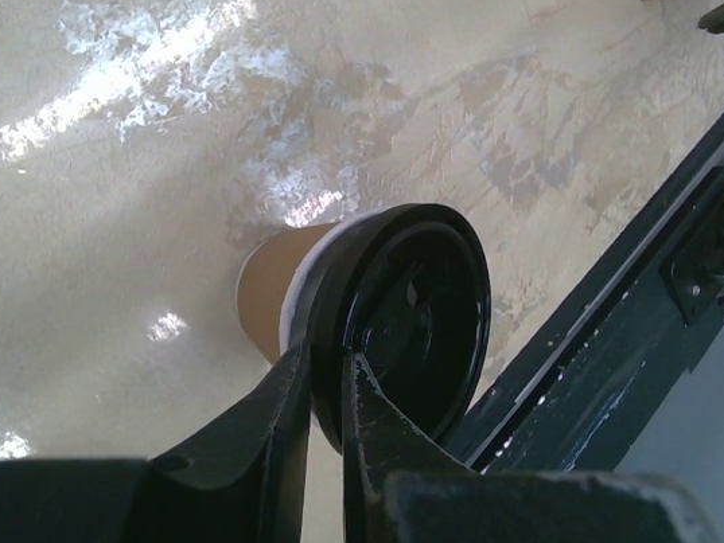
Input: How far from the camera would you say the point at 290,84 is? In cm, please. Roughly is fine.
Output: It's roughly 26 cm from the lens.
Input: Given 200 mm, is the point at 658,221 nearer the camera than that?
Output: no
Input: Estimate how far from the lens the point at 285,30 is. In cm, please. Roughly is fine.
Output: Somewhere near 25 cm.
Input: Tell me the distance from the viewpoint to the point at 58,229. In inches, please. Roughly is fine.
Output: It's 8 in away.
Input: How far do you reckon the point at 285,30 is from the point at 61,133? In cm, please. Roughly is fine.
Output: Estimated: 11 cm.
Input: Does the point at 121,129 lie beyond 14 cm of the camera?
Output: yes
